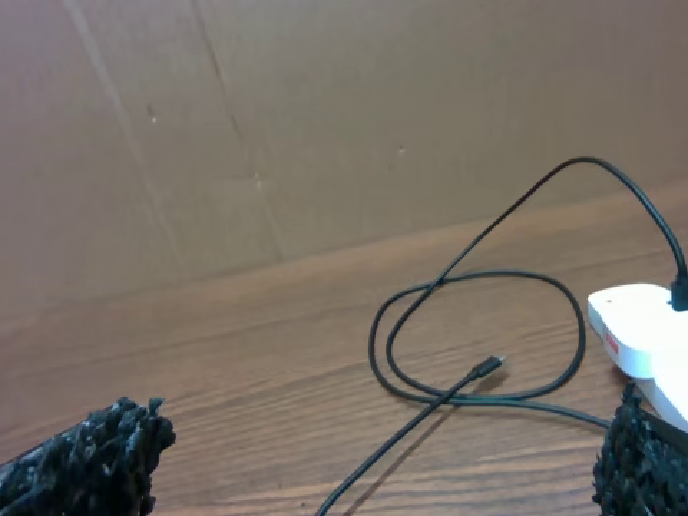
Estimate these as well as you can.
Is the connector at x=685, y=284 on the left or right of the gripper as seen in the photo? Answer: right
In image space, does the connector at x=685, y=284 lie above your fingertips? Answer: yes
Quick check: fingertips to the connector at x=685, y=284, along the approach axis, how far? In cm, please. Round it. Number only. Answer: 18
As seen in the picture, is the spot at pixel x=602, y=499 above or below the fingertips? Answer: below
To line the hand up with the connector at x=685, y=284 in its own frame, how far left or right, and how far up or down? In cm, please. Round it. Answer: 18 to the right, then 6 down
